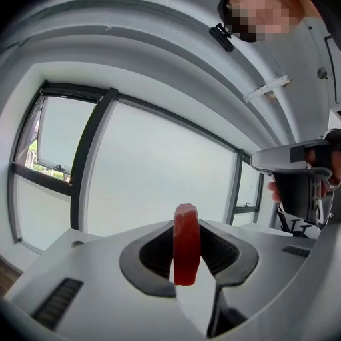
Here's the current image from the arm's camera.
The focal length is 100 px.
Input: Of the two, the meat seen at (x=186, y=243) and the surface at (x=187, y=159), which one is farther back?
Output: The surface at (x=187, y=159), it's more distant.
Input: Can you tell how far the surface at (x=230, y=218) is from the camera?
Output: Approximately 43.4 inches.
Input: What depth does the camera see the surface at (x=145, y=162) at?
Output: Looks like 34.3 inches.
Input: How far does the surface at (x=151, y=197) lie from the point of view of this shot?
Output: About 34.7 inches.
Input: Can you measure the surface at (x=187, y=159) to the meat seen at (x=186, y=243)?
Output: Just about 38.2 inches.
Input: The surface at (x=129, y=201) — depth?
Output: The camera is 32.3 inches from the surface at (x=129, y=201).
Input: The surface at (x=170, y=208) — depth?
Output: The surface at (x=170, y=208) sits about 36.9 inches away.
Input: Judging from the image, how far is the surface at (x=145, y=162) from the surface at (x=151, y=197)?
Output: They're about 12.4 inches apart.
